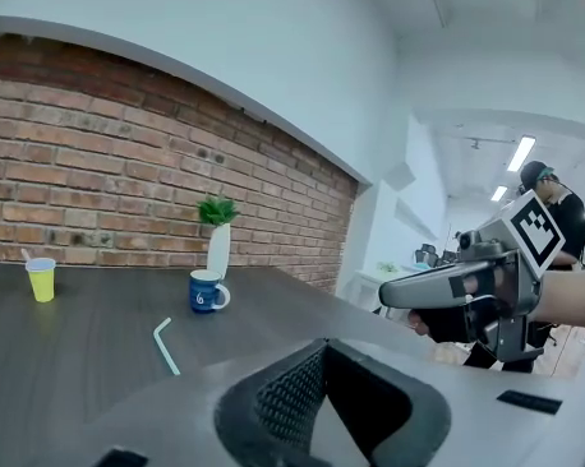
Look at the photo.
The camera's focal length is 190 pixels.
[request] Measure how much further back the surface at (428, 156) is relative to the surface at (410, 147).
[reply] ~116.9cm
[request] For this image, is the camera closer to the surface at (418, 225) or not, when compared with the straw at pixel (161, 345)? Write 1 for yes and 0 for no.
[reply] 0
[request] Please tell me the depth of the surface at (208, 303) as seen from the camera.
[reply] ~43.9cm
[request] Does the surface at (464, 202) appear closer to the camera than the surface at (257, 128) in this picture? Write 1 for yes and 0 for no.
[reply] 0
